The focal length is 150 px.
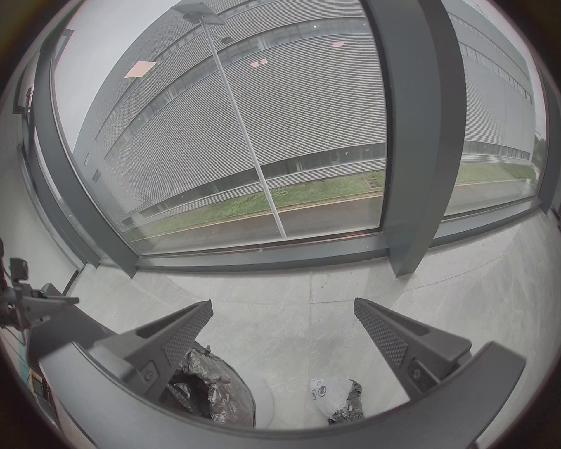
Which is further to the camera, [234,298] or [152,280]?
[152,280]

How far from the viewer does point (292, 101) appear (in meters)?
0.284

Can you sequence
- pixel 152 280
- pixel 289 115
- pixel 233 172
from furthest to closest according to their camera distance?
pixel 152 280 → pixel 233 172 → pixel 289 115

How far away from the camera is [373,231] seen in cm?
46.6

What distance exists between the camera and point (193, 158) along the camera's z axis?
39.7 cm

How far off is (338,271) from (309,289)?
0.108 meters

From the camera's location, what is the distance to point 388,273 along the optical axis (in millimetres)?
392

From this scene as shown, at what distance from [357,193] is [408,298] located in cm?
33.3

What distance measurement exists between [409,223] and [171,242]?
0.946 meters

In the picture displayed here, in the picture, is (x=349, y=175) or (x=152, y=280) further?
(x=152, y=280)

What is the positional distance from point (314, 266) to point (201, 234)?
0.471 metres

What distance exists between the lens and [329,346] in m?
0.307

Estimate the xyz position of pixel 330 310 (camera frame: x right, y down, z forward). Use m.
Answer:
(0.141, 0.234, 0.377)

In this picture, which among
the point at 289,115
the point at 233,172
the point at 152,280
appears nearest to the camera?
the point at 289,115

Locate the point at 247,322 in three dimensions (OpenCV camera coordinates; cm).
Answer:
(-9.8, 29.6, 41.3)

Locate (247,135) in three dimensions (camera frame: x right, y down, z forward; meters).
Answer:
(-0.080, -0.225, 0.347)

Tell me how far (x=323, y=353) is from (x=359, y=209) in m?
0.414

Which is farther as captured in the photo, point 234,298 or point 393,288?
point 234,298

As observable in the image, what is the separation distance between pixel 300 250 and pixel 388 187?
0.333 meters

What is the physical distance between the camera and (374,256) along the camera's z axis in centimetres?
43.4

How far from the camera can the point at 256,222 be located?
52.2 cm

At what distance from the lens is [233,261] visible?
1.842 feet

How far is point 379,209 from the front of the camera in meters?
0.426
